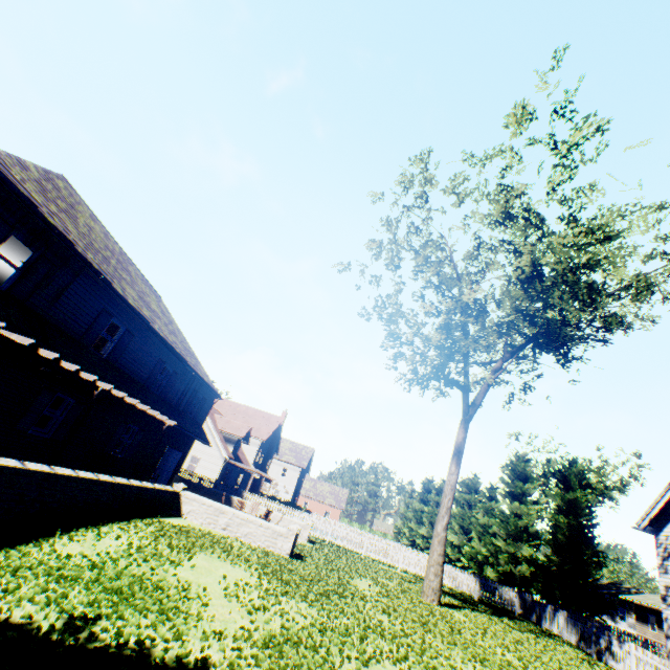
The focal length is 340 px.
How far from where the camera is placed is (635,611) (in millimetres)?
40406

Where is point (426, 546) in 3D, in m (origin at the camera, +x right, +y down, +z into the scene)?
(13.66, 31.62, 49.97)

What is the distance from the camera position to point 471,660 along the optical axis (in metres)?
8.28

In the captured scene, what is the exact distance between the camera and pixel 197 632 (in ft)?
18.8

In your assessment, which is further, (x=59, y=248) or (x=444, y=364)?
(x=444, y=364)

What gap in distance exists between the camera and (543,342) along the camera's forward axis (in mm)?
21109

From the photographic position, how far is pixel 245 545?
12148 millimetres

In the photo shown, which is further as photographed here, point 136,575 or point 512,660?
point 512,660

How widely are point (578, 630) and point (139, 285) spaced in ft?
97.5

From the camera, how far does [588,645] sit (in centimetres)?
1620

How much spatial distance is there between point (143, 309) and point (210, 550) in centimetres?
1170

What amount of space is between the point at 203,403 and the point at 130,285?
1074cm

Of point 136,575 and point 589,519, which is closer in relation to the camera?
point 136,575

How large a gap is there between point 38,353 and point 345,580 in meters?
12.2

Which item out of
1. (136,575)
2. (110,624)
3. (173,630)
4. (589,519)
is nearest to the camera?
(110,624)

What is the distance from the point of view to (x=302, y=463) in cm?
5856

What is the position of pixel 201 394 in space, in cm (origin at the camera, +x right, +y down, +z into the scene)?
(-947, 420, 2377)

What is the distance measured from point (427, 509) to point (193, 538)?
5040cm

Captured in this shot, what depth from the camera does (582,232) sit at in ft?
42.4

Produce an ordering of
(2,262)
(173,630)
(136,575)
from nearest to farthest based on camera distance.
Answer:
(173,630), (136,575), (2,262)

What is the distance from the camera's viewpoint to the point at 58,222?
443 inches

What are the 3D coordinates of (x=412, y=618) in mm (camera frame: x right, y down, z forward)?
(2368, 8598, 10172)

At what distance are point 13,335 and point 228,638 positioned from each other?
8.18 m
